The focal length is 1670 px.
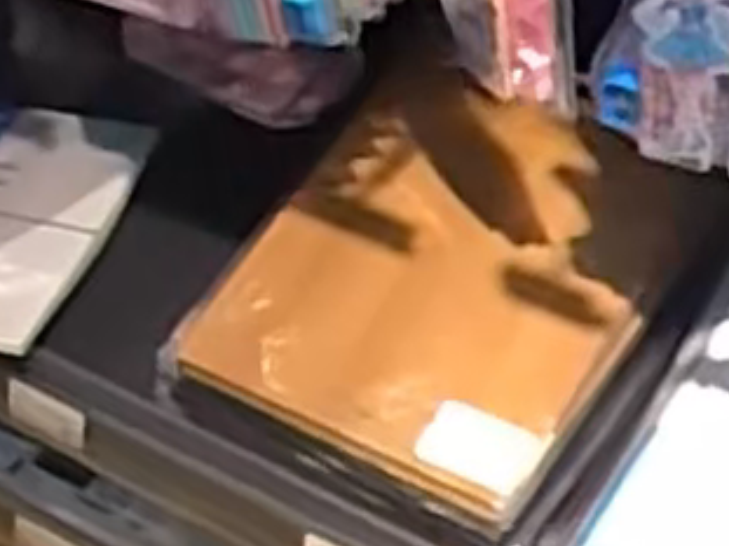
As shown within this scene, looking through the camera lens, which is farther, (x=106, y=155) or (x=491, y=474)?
(x=106, y=155)

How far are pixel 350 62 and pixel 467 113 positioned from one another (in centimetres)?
20.5

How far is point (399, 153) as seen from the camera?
1103 millimetres

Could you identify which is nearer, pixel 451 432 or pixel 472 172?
pixel 451 432

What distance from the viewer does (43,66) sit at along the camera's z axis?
140.8 cm

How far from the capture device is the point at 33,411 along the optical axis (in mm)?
1174

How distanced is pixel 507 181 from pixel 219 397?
0.768 feet

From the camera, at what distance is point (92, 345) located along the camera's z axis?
113.4cm

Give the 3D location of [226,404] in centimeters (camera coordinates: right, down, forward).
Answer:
(-8.5, 8.1, 102.6)

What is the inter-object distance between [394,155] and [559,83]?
0.241m

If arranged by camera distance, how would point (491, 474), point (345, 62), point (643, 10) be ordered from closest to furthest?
point (643, 10)
point (491, 474)
point (345, 62)

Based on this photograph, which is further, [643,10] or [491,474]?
[491,474]

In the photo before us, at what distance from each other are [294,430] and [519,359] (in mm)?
142

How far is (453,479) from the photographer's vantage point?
38.05 inches

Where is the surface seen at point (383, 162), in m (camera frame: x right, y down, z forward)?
(0.013, -0.072, 1.105)

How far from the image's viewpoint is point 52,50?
1.401 meters

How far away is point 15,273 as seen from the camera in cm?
117.7

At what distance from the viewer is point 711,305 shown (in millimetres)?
1036

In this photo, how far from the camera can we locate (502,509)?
3.134ft

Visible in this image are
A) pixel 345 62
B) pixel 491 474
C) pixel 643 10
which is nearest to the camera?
pixel 643 10

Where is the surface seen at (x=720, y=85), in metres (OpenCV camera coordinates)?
(0.169, -0.089, 0.795)

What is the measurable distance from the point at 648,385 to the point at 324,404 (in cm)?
20.8

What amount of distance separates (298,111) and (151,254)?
16.9cm
